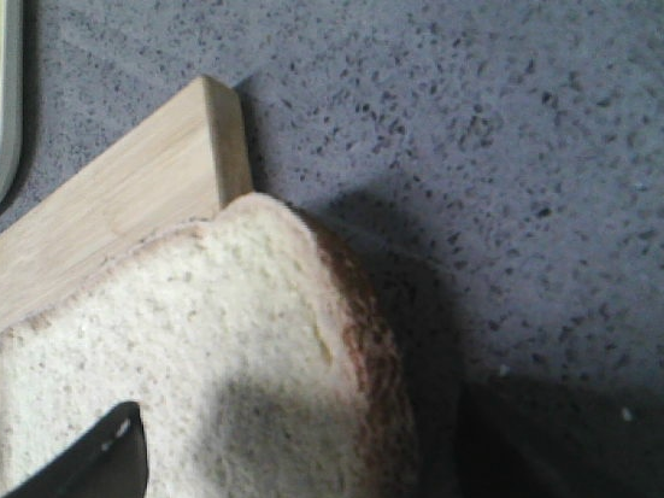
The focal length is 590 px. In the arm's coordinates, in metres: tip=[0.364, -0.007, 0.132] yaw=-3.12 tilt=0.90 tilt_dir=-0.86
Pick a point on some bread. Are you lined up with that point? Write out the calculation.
Bread: pixel (245, 334)
Going straight down, the gripper lands at: (309, 438)
Offset right in the picture ≈ -0.017 m
Offset up in the picture ≈ 0.022 m
Picture right, in the arm's axes = (cos(yaw), sin(yaw)) = (cos(-3.12), sin(-3.12)) = (-1.000, -0.022)
Picture up, in the arm's axes = (-sin(yaw), cos(yaw)) = (0.022, -1.000)
Move = offset right · picture right + offset up · picture up = -0.017 · (-1.000, -0.022) + 0.022 · (0.022, -1.000) = (0.017, -0.022) m
Goal = tip + move = (0.364, -0.007) + (0.017, -0.022) = (0.381, -0.029) m
Length of the move = √(0.017² + (-0.022)²) = 0.028 m
Lined up (within 0.02 m)? 0.028 ≥ 0.02, so no
